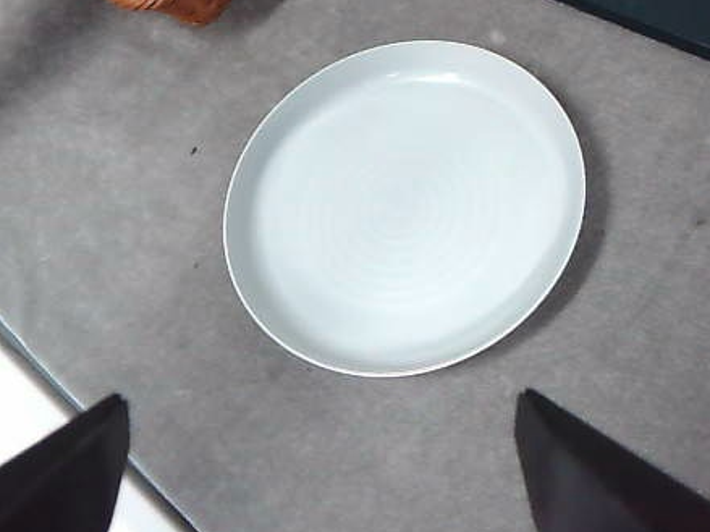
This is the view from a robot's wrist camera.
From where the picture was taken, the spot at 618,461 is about 98 millimeters away.
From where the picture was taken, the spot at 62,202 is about 457 millimeters away.
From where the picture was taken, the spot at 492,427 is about 332 millimeters away.
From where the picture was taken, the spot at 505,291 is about 348 millimeters away.
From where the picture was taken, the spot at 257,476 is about 357 millimeters away.
